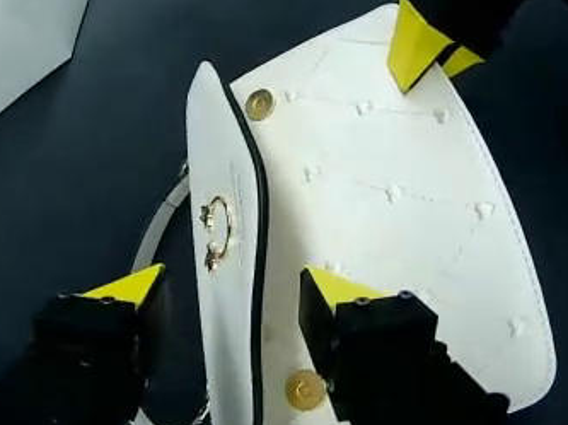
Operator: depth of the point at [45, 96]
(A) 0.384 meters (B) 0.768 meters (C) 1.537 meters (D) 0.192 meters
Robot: (A) 0.384 meters
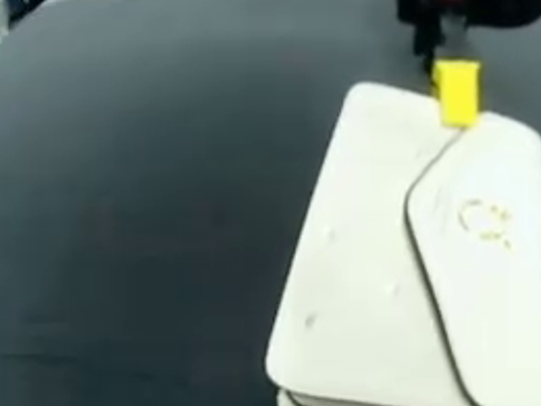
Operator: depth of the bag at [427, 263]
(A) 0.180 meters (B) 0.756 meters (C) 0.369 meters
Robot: (A) 0.180 meters
